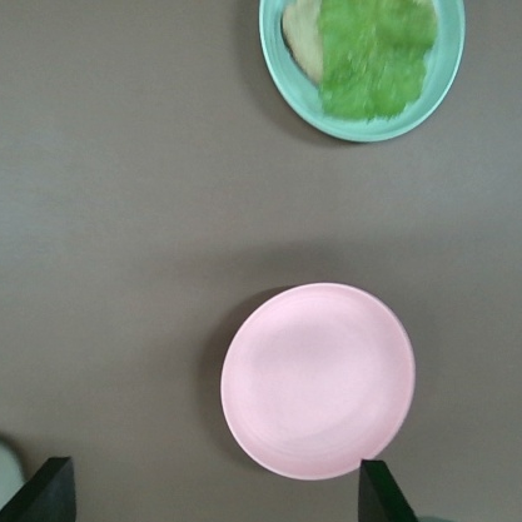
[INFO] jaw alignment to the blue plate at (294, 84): 54 mm right, 241 mm up
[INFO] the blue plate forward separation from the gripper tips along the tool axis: 306 mm
